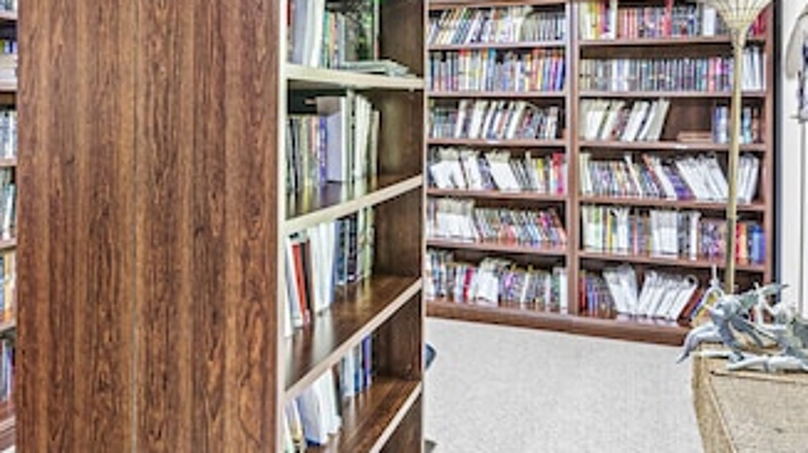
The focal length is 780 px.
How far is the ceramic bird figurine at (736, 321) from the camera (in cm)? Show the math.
Endpoints: (681, 350), (777, 342)
Real size ~ 32.6 cm
Size in pixels = sqrt((777 - 681)**2 + (350 - 342)**2) = 96 px
Distance from the camera = focal length * real size / size in pixels = 780 * 32.6 / 96 = 264.9 cm
